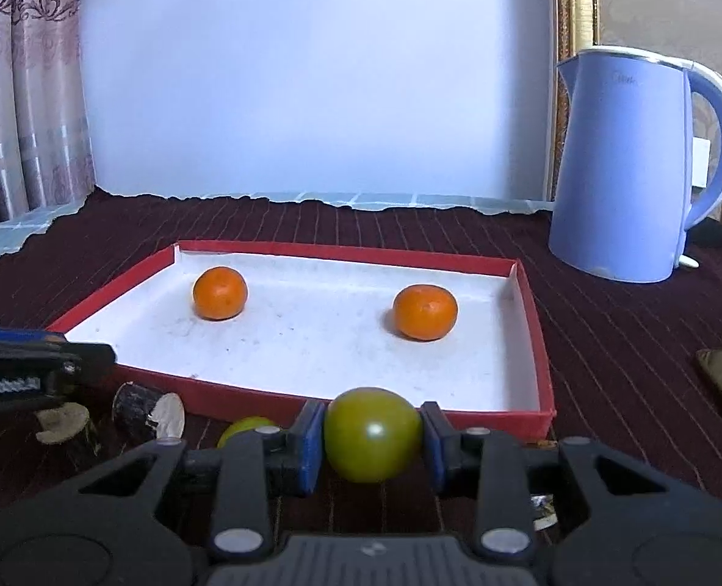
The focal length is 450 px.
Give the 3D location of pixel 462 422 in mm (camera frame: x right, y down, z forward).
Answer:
(46, 59, 196)

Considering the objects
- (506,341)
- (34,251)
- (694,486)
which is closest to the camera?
(694,486)

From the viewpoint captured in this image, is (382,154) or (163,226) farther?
(382,154)

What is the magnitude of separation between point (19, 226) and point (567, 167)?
2.988 ft

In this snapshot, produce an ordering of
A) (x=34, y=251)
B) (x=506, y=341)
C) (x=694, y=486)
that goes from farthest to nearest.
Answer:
(x=34, y=251), (x=506, y=341), (x=694, y=486)

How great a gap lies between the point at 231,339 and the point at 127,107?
1042mm

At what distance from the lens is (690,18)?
53.0cm

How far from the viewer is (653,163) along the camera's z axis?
36.2 cm

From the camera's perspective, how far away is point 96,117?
1.076m

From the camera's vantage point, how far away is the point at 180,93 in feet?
3.223

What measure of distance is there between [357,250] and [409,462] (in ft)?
0.888

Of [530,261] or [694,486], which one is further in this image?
[530,261]

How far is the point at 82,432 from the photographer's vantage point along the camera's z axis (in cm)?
18.8

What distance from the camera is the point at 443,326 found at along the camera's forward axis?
29.9cm

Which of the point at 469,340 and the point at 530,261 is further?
the point at 530,261

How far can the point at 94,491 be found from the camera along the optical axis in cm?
6.7

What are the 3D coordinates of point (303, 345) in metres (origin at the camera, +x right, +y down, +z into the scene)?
(-0.040, 0.036, 0.312)

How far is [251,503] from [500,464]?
0.149 feet

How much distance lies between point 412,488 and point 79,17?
144.6 cm

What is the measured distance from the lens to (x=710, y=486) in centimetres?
16.7

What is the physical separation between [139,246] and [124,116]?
77.0 cm

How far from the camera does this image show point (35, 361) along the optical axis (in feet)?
0.394

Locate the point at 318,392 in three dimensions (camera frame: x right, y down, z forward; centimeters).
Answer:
(-2.5, 5.9, 26.5)
